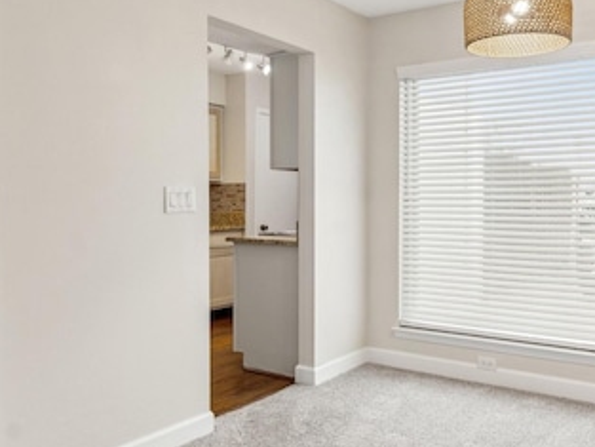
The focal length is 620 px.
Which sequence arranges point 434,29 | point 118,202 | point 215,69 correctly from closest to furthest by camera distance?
point 118,202 < point 434,29 < point 215,69

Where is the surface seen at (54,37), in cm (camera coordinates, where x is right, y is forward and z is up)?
(-96, 258, 75)

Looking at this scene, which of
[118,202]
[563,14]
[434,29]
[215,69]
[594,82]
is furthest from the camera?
[215,69]

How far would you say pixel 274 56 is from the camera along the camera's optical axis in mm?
4239

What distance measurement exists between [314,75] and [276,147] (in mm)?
602

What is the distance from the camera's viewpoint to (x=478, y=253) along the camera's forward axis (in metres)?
3.96

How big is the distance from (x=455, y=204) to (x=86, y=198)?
2352mm

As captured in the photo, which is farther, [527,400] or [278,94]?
[278,94]

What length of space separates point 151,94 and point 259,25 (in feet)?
2.97

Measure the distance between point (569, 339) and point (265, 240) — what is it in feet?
6.94

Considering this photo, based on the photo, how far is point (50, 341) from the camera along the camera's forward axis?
8.56ft

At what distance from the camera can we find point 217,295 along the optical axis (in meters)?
6.51

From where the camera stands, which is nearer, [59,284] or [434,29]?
[59,284]

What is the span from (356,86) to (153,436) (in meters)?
2.57

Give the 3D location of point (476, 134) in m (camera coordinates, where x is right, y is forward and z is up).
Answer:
(1.18, 3.90, 0.59)

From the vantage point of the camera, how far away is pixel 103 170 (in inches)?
109

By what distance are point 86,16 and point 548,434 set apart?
2906mm

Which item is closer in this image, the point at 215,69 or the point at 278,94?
the point at 278,94

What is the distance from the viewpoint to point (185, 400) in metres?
3.15

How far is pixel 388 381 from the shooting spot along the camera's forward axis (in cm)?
399

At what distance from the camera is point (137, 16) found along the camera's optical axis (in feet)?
9.41

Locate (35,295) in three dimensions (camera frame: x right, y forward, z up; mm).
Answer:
(-993, 2545, -273)

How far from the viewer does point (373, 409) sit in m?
3.49
